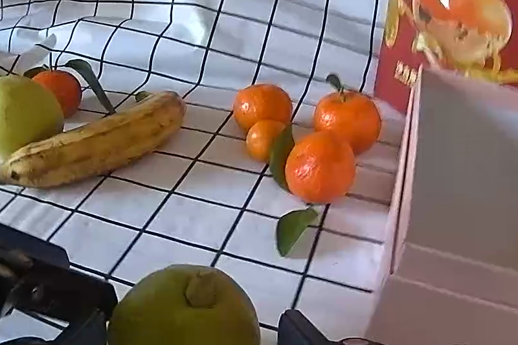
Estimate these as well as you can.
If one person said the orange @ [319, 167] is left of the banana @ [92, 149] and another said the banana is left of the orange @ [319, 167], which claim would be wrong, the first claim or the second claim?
The first claim
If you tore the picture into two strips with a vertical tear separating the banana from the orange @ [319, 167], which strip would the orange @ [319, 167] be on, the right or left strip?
Right
